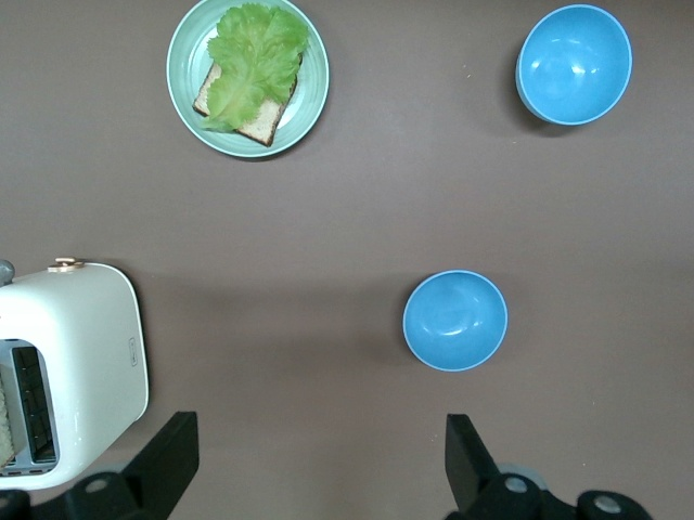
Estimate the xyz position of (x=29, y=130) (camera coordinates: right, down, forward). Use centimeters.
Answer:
(-42.2, -17.7, 54.8)

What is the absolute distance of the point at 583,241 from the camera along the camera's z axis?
1.892 ft

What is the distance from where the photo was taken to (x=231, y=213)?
567 mm

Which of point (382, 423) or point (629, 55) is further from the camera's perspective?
point (382, 423)

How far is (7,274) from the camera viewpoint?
440mm

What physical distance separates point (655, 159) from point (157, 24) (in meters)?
0.676

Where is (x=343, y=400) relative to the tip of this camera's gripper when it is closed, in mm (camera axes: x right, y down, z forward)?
(0, 135, 445)

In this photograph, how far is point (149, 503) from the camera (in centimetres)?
11.3

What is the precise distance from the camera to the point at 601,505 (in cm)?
9.4

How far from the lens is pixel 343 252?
1.893 feet

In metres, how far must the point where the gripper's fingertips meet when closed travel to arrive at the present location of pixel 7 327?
0.415

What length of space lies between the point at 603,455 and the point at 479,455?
0.656 m

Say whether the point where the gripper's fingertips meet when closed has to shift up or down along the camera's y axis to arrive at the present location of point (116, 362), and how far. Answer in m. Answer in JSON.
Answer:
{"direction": "down", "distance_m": 0.059}

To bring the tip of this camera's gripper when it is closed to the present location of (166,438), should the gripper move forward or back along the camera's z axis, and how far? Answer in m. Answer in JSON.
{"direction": "back", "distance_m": 0.036}

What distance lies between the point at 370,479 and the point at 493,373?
244 millimetres

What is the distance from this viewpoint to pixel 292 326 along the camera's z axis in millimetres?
592

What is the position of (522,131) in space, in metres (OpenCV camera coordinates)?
(0.227, -0.176, 0.554)

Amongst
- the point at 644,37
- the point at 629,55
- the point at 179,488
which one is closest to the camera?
the point at 179,488

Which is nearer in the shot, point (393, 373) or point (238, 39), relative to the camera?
point (238, 39)

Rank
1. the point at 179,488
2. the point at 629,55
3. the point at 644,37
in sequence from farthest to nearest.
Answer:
the point at 644,37, the point at 629,55, the point at 179,488

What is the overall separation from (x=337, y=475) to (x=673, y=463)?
1.662 ft

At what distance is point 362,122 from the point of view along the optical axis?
1.806 ft

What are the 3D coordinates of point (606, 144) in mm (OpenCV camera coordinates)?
(343, -161, 557)

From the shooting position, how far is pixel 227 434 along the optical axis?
0.617 m

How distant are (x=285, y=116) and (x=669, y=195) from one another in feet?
1.733

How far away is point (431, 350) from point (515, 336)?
0.428 feet

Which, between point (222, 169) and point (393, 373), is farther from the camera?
point (393, 373)
